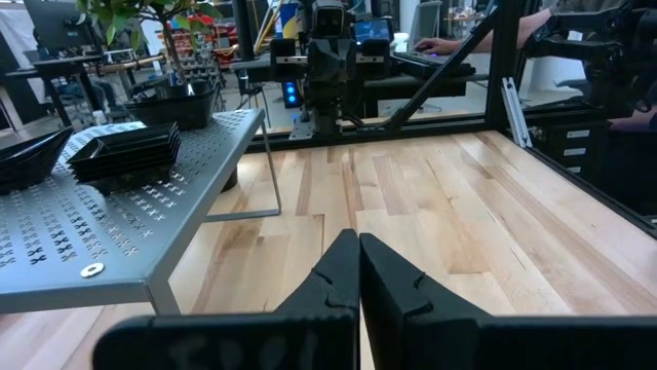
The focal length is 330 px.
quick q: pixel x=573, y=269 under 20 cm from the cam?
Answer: nope
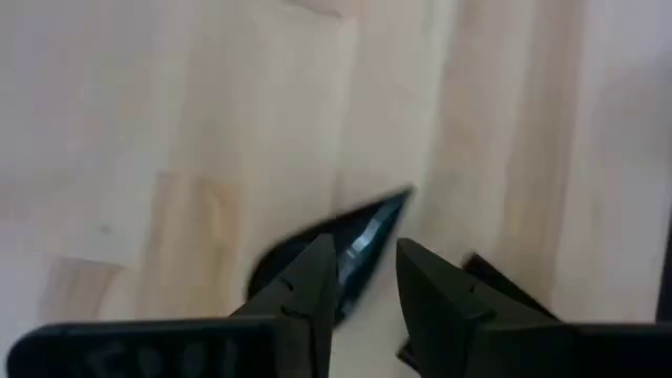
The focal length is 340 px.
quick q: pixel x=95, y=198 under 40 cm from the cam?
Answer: yep
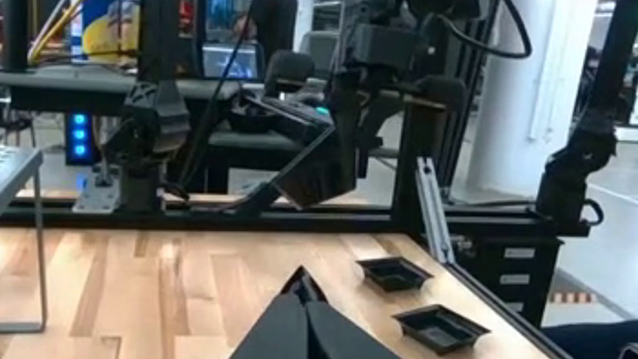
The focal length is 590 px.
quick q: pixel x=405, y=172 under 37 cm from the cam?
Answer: nope
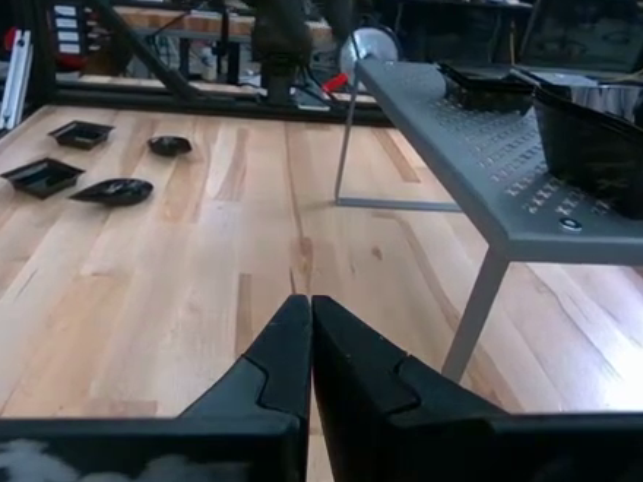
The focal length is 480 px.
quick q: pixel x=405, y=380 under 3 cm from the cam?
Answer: nope
